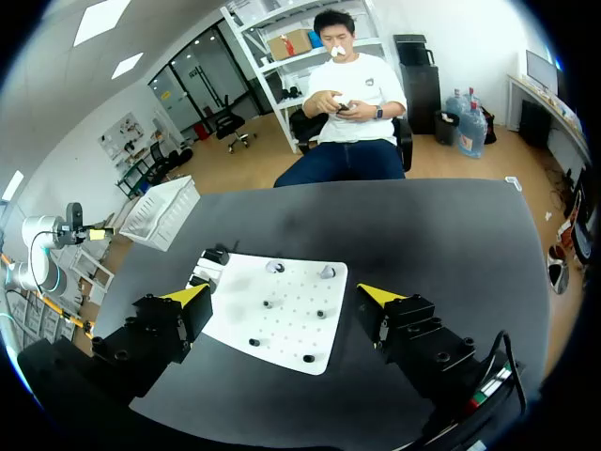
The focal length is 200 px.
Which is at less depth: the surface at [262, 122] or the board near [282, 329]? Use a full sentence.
Weighing the surface at [262, 122] against the board near [282, 329] for camera distance, the nearer is the board near [282, 329].
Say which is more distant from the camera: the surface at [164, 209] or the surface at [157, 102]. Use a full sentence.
Measured from the camera, the farther of the surface at [164, 209] and the surface at [157, 102] is the surface at [157, 102].
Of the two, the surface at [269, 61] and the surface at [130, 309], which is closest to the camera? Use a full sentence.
Between the surface at [130, 309] and the surface at [269, 61], the nearer to the camera turns out to be the surface at [130, 309].
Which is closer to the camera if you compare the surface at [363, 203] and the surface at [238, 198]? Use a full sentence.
Looking at the surface at [363, 203] and the surface at [238, 198], the camera sits closer to the surface at [363, 203].
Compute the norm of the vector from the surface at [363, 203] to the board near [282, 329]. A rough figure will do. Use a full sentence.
In the real scene, the surface at [363, 203] and the board near [282, 329] are separated by 10 in, point to point.
